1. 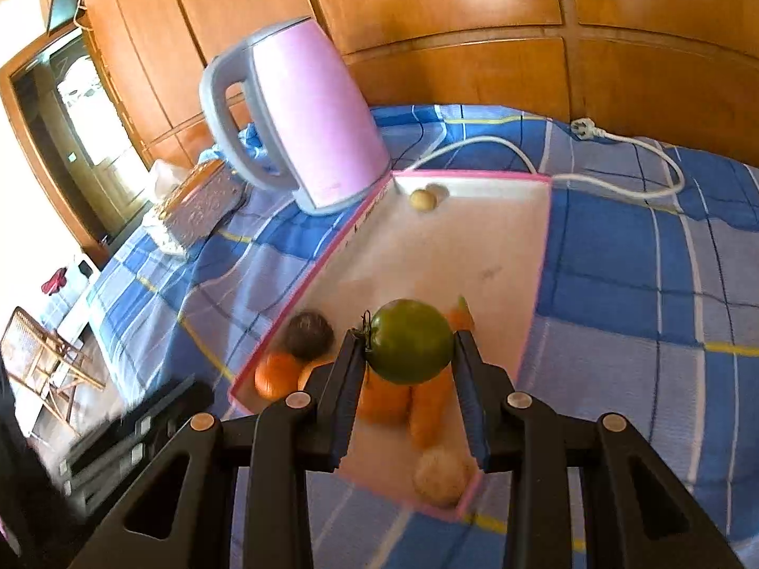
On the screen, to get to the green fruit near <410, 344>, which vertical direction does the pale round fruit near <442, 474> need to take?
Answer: up
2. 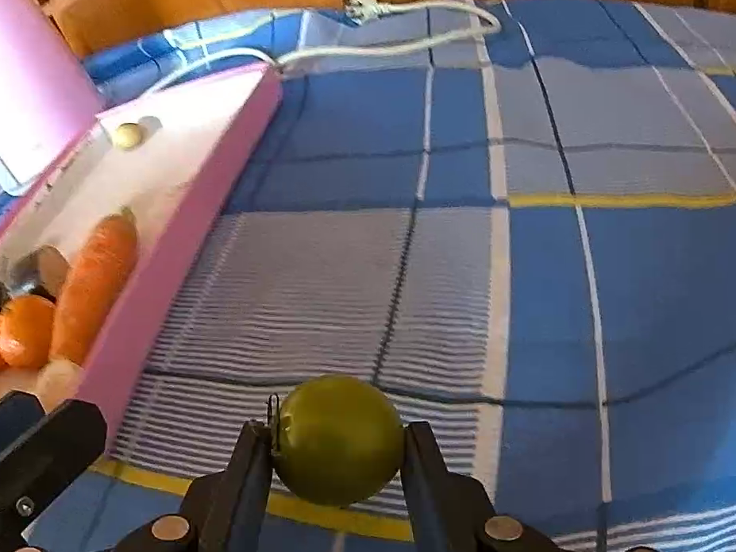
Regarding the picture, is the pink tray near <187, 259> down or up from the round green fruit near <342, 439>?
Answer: up
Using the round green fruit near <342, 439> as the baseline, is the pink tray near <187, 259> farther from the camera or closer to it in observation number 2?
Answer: farther
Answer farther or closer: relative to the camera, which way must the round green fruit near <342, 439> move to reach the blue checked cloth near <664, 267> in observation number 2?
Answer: farther
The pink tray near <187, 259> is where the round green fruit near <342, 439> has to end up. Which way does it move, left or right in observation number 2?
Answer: left
